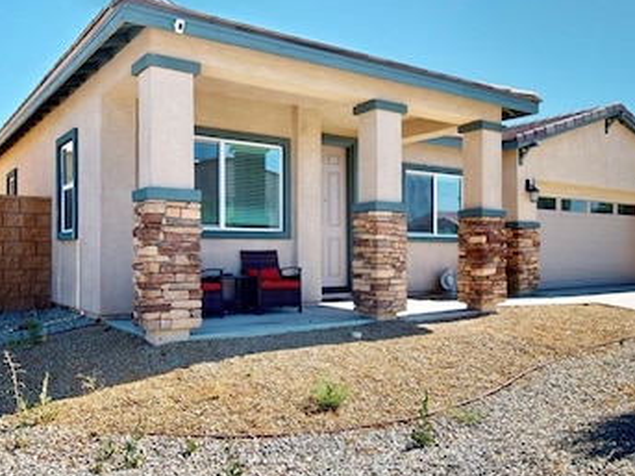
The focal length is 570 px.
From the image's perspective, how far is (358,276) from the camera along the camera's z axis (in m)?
8.38

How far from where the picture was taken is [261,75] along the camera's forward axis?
24.1 ft

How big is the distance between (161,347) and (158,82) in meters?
2.89

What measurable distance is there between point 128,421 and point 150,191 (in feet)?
8.85

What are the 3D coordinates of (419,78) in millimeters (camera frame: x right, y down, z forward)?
(1527, -2350, 8322)

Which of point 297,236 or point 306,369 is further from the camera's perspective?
point 297,236

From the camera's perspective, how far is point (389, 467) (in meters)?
3.57

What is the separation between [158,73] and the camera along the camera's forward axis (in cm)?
658

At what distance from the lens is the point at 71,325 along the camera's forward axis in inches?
326

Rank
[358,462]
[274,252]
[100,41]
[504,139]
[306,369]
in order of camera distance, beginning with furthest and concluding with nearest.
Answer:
1. [504,139]
2. [274,252]
3. [100,41]
4. [306,369]
5. [358,462]

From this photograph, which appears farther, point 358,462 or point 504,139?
point 504,139

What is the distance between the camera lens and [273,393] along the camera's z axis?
16.8 ft

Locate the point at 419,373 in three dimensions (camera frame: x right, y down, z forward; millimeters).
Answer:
(1058, 1392, 5716)

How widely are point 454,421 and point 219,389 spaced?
82.6 inches

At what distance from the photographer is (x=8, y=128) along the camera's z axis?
12.3 m

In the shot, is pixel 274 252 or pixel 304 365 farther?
pixel 274 252

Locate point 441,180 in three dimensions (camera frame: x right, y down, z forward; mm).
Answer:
(2755, -1261, 12268)

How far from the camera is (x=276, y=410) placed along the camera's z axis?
4767mm

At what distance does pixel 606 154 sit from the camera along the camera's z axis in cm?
1405

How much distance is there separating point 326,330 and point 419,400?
100.0 inches

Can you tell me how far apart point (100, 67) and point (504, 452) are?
285 inches

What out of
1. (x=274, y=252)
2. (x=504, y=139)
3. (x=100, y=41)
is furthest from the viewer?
(x=504, y=139)

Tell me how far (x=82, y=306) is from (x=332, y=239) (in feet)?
13.9
